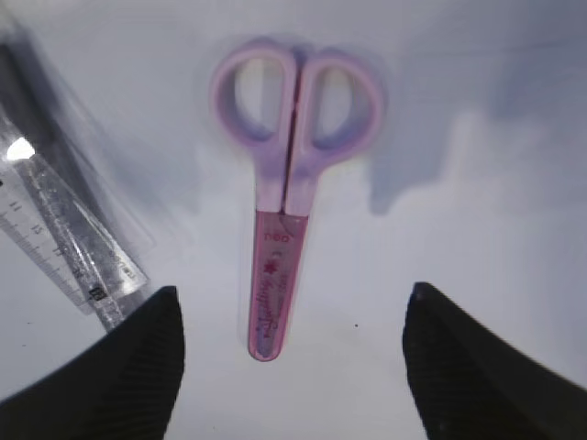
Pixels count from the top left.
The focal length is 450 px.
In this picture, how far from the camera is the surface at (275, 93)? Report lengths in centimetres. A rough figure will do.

Looks like 14 cm.

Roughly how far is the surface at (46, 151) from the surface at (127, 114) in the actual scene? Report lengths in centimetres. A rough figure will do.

My estimate is 3 cm.

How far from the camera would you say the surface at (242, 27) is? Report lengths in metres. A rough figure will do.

The depth is 0.13 m.

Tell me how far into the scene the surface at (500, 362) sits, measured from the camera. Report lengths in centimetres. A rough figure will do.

Looks like 8 cm.

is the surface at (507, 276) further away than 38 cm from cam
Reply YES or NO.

NO.

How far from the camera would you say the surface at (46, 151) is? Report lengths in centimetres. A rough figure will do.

I'd say 15 cm.

